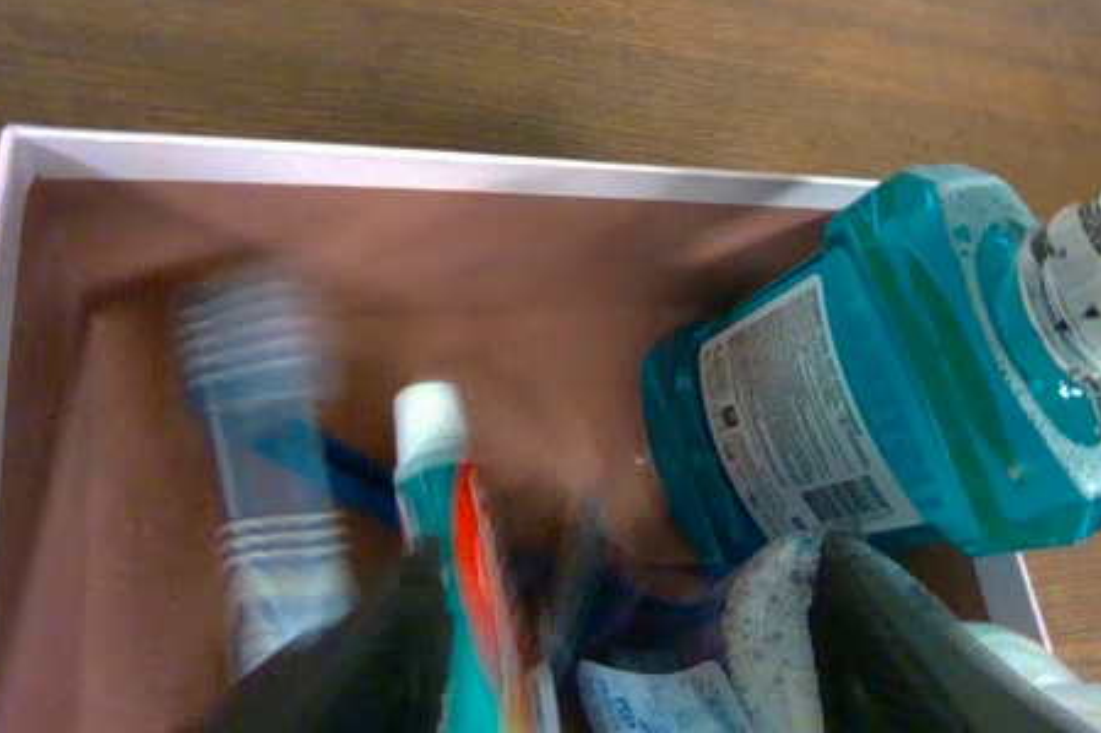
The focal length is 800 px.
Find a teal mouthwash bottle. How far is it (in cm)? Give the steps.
Pixel: (893, 405)
Endpoints: (981, 174), (1021, 546)
Size in pixels = sqrt((1021 - 981)**2 + (546 - 174)**2) = 374 px
True size ~ 7.1 cm
Depth = focal length * true size / size in pixels = 800 * 7.1 / 374 = 15.2 cm
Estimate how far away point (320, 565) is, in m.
0.202
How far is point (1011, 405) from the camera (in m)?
0.140
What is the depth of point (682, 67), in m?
0.326
